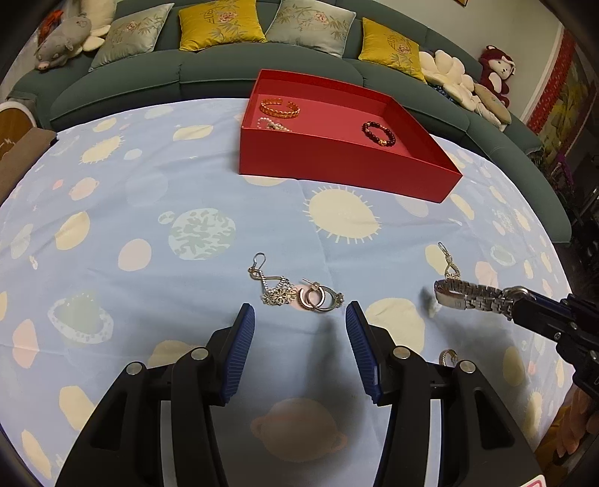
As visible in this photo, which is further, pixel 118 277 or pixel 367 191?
pixel 367 191

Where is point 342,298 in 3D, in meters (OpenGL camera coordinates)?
(0.028, -0.031, -0.151)

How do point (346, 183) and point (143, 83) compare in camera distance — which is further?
point (143, 83)

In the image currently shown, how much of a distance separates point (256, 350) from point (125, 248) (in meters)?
0.12

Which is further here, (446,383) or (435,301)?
(435,301)

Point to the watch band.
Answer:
(468, 298)

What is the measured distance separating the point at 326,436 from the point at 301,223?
15.3 centimetres

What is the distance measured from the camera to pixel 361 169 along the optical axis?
20.5cm

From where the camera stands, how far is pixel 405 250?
0.19m

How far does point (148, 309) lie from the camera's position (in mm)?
121

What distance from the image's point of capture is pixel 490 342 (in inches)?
5.99

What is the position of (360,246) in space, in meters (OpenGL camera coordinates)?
(0.047, 0.004, -0.182)

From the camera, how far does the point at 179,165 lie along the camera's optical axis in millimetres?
196

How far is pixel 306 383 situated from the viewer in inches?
4.66

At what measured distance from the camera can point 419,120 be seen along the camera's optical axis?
849mm

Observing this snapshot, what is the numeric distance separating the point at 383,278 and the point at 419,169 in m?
0.12

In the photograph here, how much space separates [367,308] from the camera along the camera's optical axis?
0.15 metres

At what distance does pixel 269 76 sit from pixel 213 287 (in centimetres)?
34.8

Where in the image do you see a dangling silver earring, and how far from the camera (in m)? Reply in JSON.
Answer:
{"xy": [273, 289], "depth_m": 0.147}
